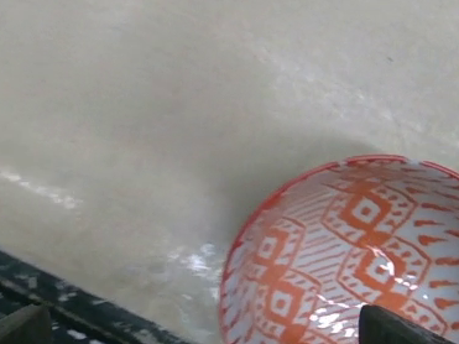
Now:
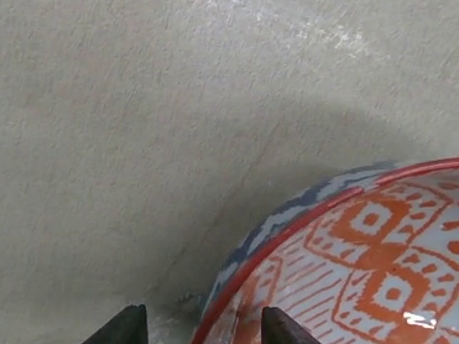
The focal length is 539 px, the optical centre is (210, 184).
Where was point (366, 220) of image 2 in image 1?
[363, 211]
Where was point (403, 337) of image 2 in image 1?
[386, 302]
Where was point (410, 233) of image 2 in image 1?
[392, 225]
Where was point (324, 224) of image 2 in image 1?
[334, 208]
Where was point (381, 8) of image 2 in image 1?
[387, 82]
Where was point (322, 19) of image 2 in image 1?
[348, 84]
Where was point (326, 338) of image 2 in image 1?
[330, 292]
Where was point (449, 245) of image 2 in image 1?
[419, 238]
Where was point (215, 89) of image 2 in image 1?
[278, 118]
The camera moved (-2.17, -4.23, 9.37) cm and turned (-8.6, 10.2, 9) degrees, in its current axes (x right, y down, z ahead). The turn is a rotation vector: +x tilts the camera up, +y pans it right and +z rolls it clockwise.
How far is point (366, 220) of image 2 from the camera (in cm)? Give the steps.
Same point in image 1: (363, 211)
Lens distortion: small
Corrected for the turn = (363, 211) rotated by (8.6, -10.2, -9) degrees = (260, 114)
Disparity in x = 260 − 366 = -106 px
Pixels from centre = 260 − 210 = 50 px
Depth = (focal length × move right − pixels from centre × move ahead) / disparity = (539 × (-2.17) − 50 × 9.37) / (-106) = (-1169.63 − 468.5) / (-106) = -1638.13 / (-106) = 15.5 cm
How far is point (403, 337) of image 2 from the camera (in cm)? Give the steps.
Same point in image 1: (386, 302)
Lens distortion: small
Corrected for the turn = (386, 302) rotated by (8.6, -10.2, -9) degrees = (292, 196)
Disparity in y = 196 − 337 = -141 px
Pixels from centre = 196 − 184 = 12 px
Depth = (focal length × move down − pixels from centre × move ahead) / disparity = (539 × (-4.23) − 12 × 9.37) / (-141) = (-2279.97 − 112.44) / (-141) = -2392.41 / (-141) = 17.0 cm
